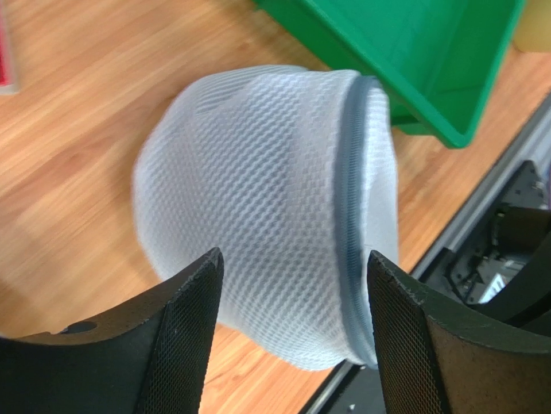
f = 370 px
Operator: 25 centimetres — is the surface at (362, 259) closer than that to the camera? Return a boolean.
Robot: True
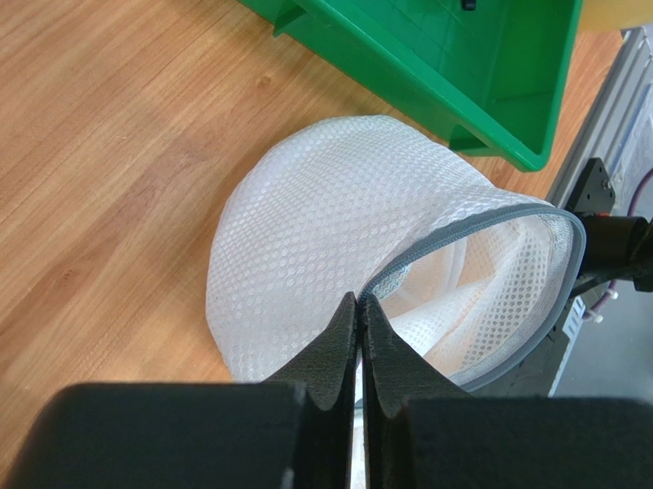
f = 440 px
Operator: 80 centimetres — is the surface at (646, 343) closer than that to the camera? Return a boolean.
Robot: True
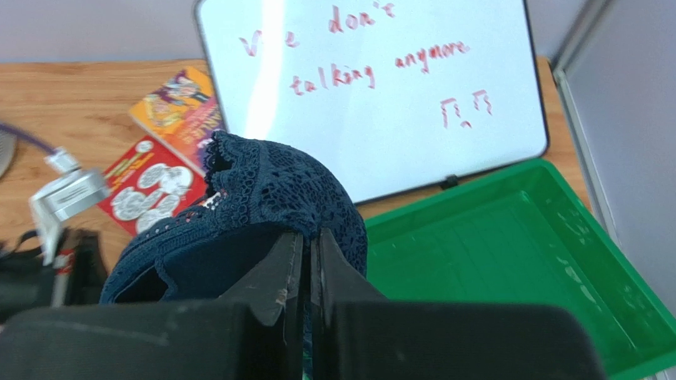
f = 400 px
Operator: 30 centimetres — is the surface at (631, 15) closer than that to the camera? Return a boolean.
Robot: False
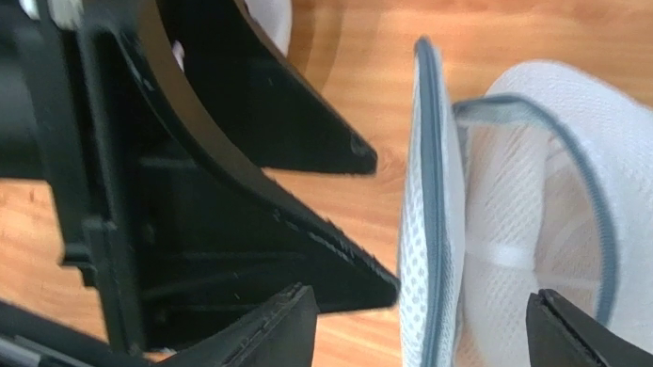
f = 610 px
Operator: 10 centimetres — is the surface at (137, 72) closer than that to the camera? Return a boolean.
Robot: False
